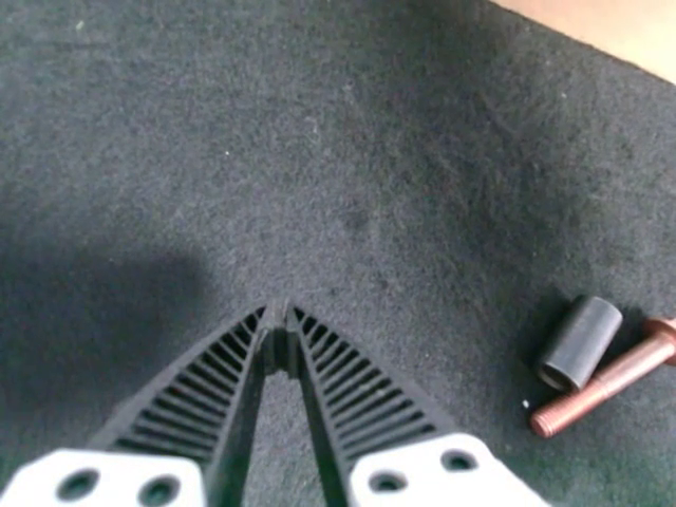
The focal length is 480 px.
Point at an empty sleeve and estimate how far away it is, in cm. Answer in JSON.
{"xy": [578, 344], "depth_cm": 16.2}
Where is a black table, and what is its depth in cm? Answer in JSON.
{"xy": [211, 127], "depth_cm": 15.7}
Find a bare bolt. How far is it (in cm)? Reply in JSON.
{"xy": [602, 378], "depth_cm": 16.8}
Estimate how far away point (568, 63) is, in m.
0.202
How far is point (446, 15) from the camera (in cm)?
19.1
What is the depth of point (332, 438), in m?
0.084
